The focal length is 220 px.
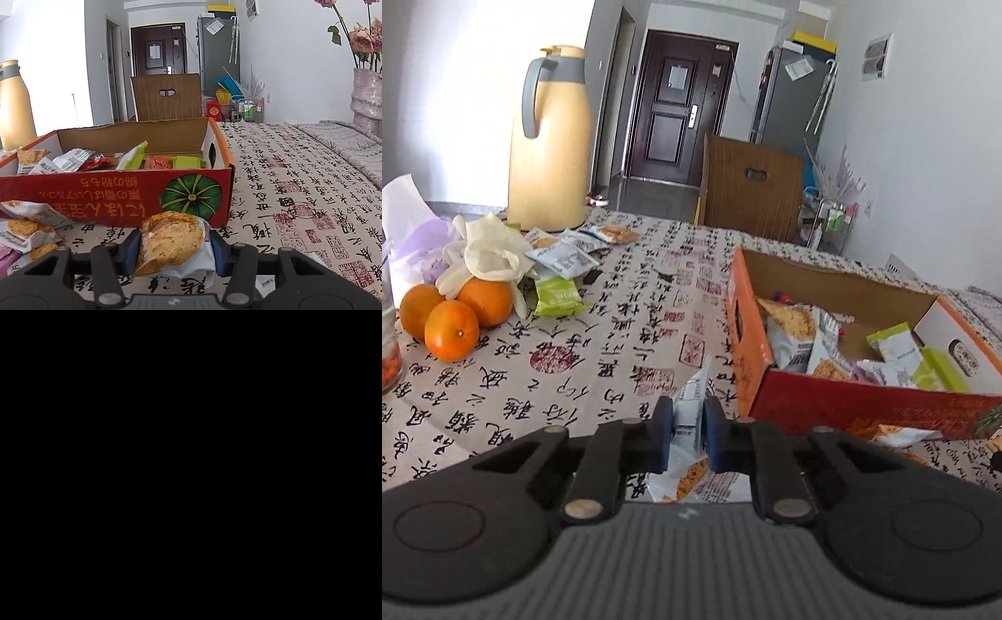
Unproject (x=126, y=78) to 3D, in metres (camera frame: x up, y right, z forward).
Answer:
(1.552, -1.256, 4.042)

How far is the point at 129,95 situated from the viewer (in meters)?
4.338

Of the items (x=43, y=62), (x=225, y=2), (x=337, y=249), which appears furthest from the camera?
(x=225, y=2)

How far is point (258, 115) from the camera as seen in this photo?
2057 mm

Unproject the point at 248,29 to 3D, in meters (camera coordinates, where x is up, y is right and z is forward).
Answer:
(1.523, 0.698, 2.234)

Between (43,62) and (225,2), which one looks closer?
(43,62)

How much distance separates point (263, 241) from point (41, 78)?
10.788ft

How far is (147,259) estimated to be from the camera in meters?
0.108

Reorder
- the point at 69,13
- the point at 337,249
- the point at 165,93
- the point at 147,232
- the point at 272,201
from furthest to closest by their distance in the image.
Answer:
the point at 69,13, the point at 165,93, the point at 272,201, the point at 337,249, the point at 147,232

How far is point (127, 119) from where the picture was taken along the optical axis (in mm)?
4172

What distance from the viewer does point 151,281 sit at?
6.03 inches

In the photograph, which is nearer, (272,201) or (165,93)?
(272,201)

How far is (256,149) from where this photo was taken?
0.452 metres

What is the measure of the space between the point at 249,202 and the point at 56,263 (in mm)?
237

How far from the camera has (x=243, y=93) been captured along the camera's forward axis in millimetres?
2268

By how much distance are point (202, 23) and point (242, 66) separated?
2.761ft

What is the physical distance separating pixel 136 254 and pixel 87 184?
116mm

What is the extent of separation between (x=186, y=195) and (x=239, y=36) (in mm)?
3133

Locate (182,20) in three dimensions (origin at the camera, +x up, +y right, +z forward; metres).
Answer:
(2.946, -0.115, 4.091)

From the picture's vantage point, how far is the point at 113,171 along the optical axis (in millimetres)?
189

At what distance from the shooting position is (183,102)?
1.223 m

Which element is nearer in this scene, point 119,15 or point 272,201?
point 272,201

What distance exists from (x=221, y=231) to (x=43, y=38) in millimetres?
3330
